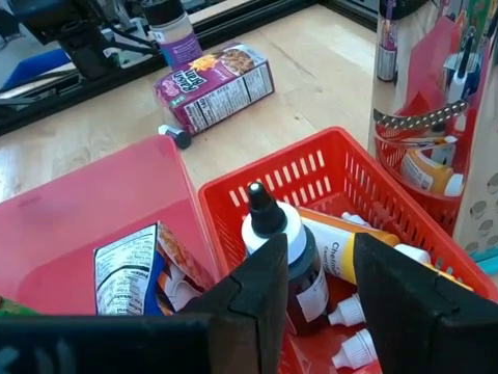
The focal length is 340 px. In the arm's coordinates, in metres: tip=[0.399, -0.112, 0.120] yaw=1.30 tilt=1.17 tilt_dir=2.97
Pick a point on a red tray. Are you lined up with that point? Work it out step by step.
Red tray: at (67, 229)
Spot straight below the gripper: (346, 353)
Gap right in the image ≈ -0.217 m
Gap up in the image ≈ 0.110 m
Image right, in the arm's axes = (cos(yaw), sin(yaw)) = (cos(1.30), sin(1.30)) = (0.267, 0.964)
Image up, in the arm's axes = (-sin(yaw), cos(yaw)) = (-0.964, 0.267)
Move = gap right × image right + gap up × image up = -0.217 × (0.267, 0.964) + 0.110 × (-0.964, 0.267) = (-0.164, -0.180) m
Target = tip + move = (0.399, -0.112) + (-0.164, -0.180) = (0.235, -0.292) m
Distance to move = √((-0.164)² + (-0.180)²) = 0.244 m
Lined up (within 0.02 m)? 0.244 ≥ 0.02, so no
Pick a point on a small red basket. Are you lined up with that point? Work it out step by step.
Small red basket: at (369, 203)
Spot straight below the gripper: (346, 353)
Gap right in the image ≈ 0.027 m
Gap up in the image ≈ 0.089 m
Image right, in the arm's axes = (cos(yaw), sin(yaw)) = (cos(1.30), sin(1.30)) = (0.267, 0.964)
Image up, in the arm's axes = (-sin(yaw), cos(yaw)) = (-0.964, 0.267)
Move = gap right × image right + gap up × image up = 0.027 × (0.267, 0.964) + 0.089 × (-0.964, 0.267) = (-0.079, 0.050) m
Target = tip + move = (0.399, -0.112) + (-0.079, 0.050) = (0.320, -0.062) m
Distance to move = √((-0.079)² + 0.050²) = 0.093 m
Lined up (within 0.02 m)? 0.093 ≥ 0.02, so no
